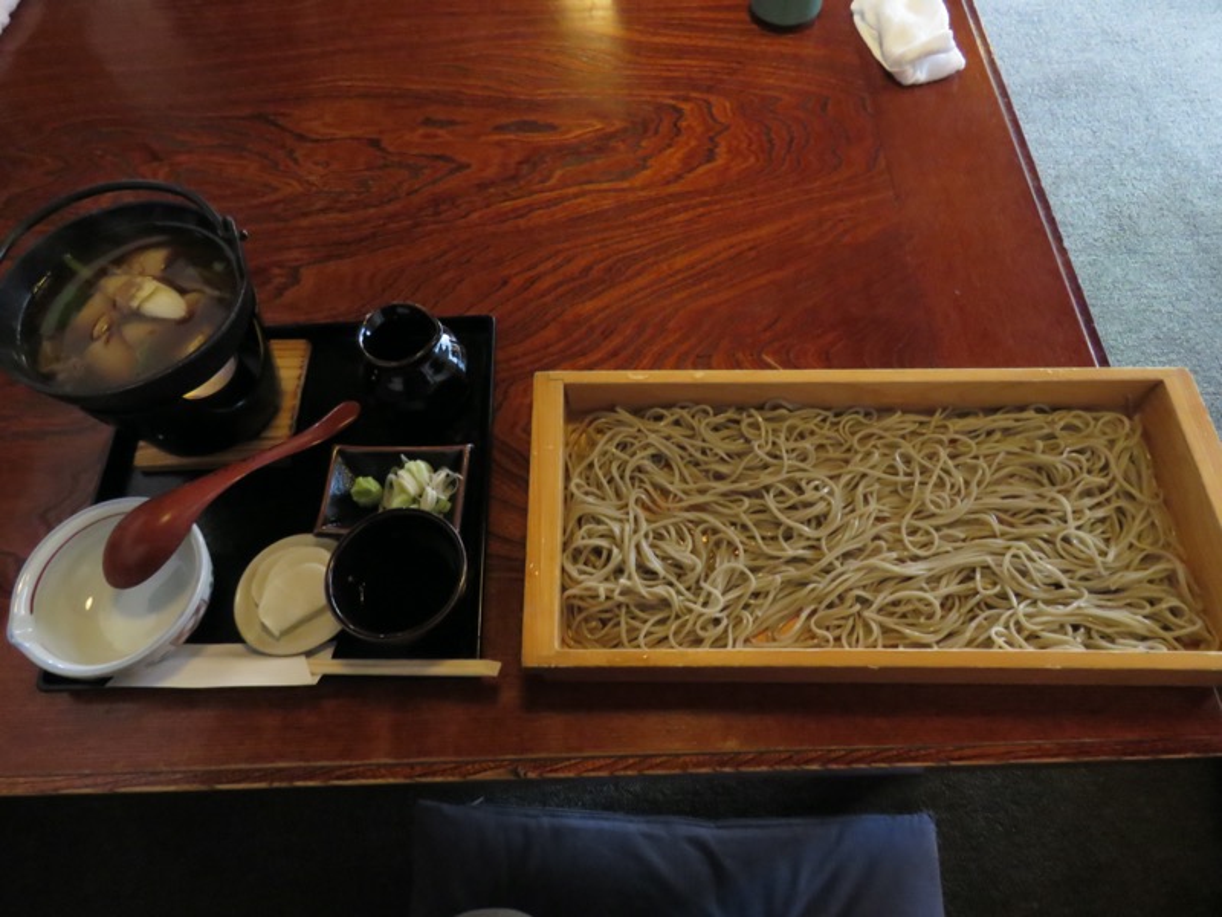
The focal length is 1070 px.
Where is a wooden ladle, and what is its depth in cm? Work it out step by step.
Position in the image: (188, 505)
Edges: (103, 569), (356, 404)
Apparent size = √((356 − 103)² + (569 − 404)²) = 302 px
Physical size ≈ 16.4 cm
Distance = focal length × physical size ÷ apparent size = 1070 × 16.4 ÷ 302 = 58.1 cm
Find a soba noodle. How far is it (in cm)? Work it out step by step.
Position in the image: (871, 534)
Edges: (568, 520), (1173, 543)
Apparent size = √((1173 − 568)² + (543 − 520)²) = 605 px
Physical size ≈ 35.3 cm
Distance = focal length × physical size ÷ apparent size = 1070 × 35.3 ÷ 605 = 62.4 cm
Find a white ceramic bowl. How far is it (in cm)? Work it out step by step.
Position in the image: (98, 609)
Edges: (9, 616), (211, 583)
Apparent size = √((211 − 9)² + (616 − 583)²) = 205 px
Physical size ≈ 11.5 cm
Distance = focal length × physical size ÷ apparent size = 1070 × 11.5 ÷ 205 = 60.0 cm
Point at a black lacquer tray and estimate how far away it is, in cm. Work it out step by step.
Position in the image: (304, 485)
Edges: (38, 677), (492, 402)
Apparent size = √((492 − 38)² + (677 − 402)²) = 531 px
Physical size ≈ 32.8 cm
Distance = focal length × physical size ÷ apparent size = 1070 × 32.8 ÷ 531 = 66.1 cm
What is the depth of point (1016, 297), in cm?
70.8
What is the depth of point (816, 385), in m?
0.639
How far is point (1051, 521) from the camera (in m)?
0.624
